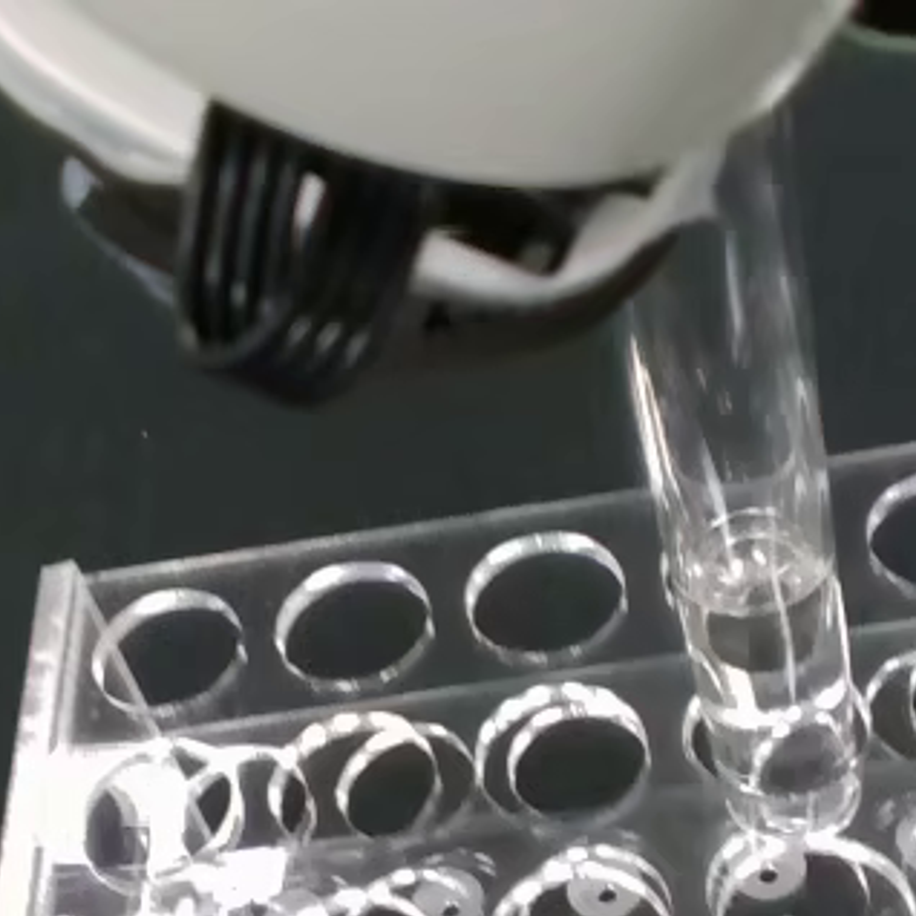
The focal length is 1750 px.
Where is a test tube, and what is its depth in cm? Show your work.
Position in the image: (718, 347)
Edges: (652, 492), (826, 470)
Apparent size = √((826 - 652)² + (492 - 470)²) = 175 px
Physical size ≈ 1.7 cm
Depth = focal length × physical size / apparent size = 1750 × 1.7 / 175 = 17.0 cm
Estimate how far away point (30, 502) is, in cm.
35.0
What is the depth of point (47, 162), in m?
0.42
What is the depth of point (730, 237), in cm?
15.0
